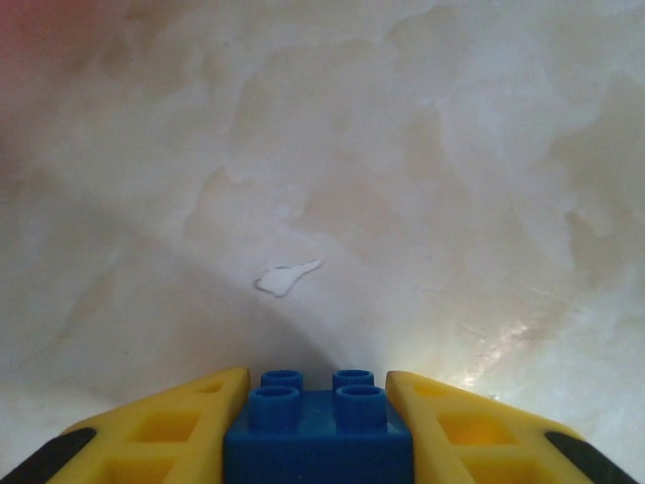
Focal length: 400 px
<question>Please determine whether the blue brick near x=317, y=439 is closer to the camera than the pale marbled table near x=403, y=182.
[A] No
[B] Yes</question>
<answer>B</answer>
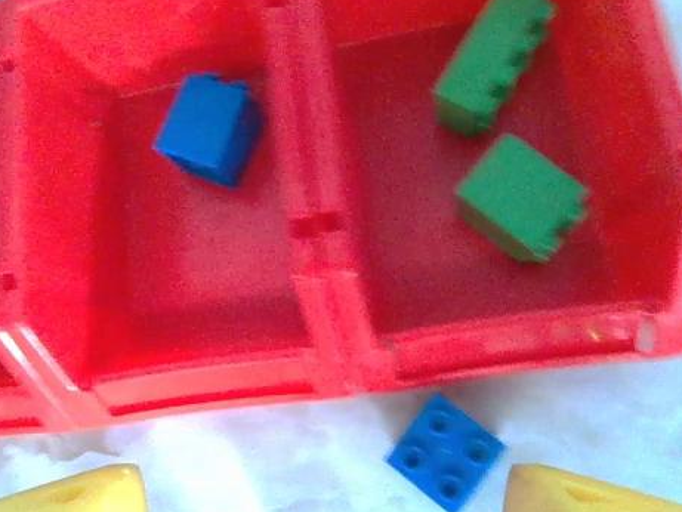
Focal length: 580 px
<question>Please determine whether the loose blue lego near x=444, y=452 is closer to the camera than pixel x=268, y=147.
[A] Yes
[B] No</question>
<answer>A</answer>
